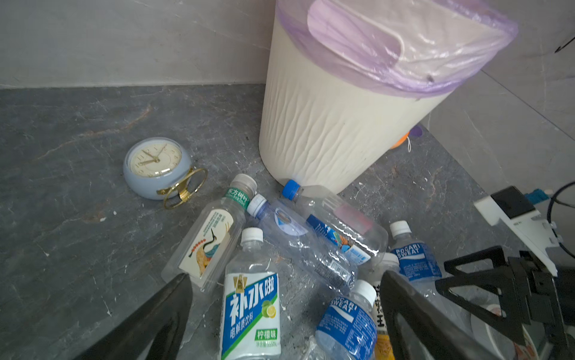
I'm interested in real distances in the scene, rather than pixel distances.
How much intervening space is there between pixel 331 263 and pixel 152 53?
500 mm

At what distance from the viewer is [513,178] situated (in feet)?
1.82

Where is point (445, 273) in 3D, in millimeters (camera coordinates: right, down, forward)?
(295, 181, 376)

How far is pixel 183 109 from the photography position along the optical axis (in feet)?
1.38

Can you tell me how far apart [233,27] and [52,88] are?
0.35 metres

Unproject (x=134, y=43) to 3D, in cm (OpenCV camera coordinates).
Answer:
(-29.6, -22.9, 38.9)

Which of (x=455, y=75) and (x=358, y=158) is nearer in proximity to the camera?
(x=455, y=75)

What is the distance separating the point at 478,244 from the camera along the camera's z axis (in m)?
0.44

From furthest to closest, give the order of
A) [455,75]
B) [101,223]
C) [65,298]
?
[101,223] > [65,298] > [455,75]

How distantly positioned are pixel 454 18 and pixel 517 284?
0.845 feet

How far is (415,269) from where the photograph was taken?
12.06 inches

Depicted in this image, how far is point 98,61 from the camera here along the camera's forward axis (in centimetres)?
38.5

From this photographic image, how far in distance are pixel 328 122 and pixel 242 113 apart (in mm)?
274

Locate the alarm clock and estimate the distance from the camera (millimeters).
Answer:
(156, 168), 283 millimeters

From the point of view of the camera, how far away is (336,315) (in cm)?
24.4

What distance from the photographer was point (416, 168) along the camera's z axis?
530 mm

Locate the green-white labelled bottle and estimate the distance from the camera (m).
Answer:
(252,311), 0.214 m

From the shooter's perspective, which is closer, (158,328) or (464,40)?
(158,328)

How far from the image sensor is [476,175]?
58.9 centimetres
